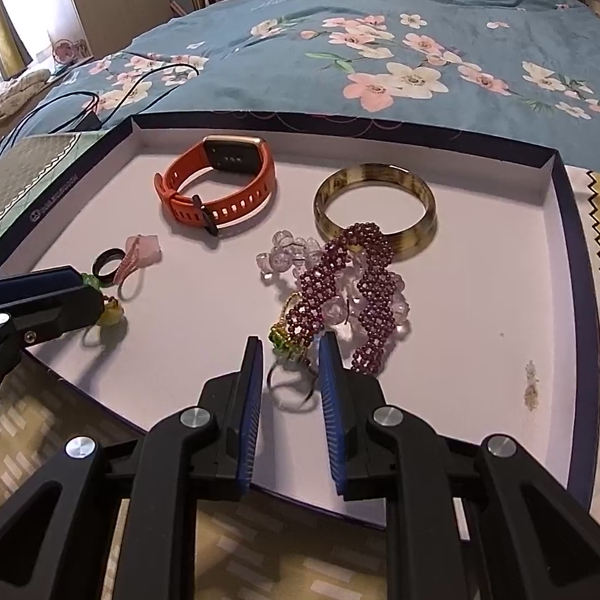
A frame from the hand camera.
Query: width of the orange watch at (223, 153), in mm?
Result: The orange watch at (223, 153): about 65 mm.
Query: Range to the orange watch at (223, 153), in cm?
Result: Somewhere near 21.9 cm.
